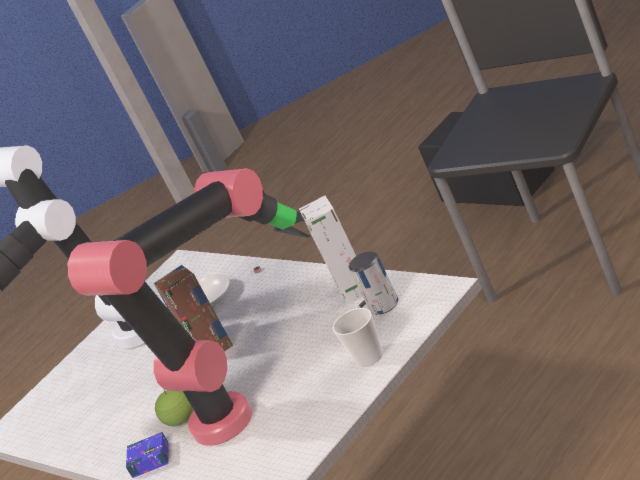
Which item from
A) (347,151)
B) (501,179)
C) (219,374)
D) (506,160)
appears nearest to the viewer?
(219,374)

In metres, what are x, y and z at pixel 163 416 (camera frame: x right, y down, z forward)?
(-0.319, 0.360, 3.107)

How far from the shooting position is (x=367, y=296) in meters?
3.158

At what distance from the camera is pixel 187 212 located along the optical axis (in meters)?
3.032

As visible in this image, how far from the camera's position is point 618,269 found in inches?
164.72

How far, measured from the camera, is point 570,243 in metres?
4.388

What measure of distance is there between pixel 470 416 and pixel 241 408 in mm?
1038

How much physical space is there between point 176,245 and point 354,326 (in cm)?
39.5

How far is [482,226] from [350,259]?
1508 millimetres

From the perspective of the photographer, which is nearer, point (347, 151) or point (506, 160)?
point (506, 160)

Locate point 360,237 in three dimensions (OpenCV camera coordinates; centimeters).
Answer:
(13.1, -0.8, 491.8)

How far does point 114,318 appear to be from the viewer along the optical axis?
3.470 m

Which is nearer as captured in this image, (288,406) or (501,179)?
(288,406)

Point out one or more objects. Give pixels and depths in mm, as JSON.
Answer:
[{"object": "cup", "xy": [359, 336], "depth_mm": 2992}]

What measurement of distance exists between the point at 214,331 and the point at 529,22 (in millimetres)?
1413

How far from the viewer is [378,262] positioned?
3.133 m

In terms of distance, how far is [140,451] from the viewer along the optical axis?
10.052 feet

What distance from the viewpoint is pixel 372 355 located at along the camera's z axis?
9.929 feet
